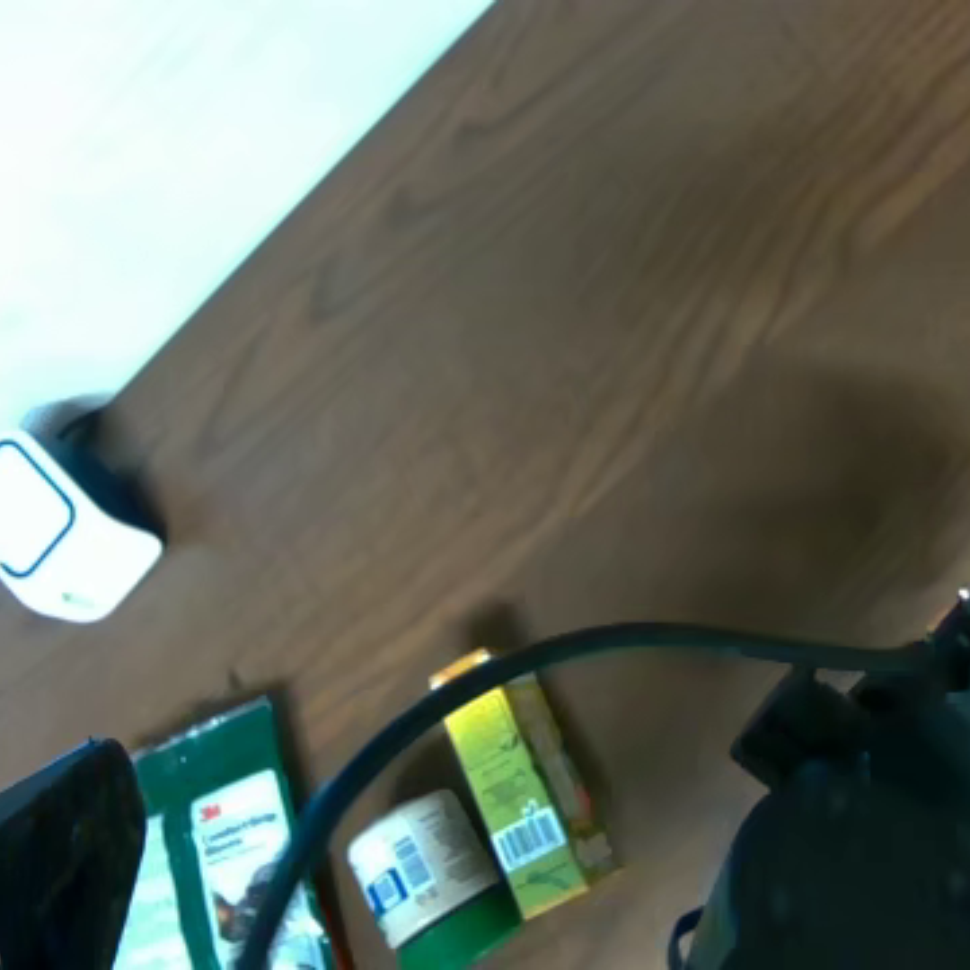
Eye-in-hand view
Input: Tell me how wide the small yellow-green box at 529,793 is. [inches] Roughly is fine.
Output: 2in
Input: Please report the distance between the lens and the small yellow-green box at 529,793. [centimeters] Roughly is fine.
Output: 44cm
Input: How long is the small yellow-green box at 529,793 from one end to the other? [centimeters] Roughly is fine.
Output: 11cm
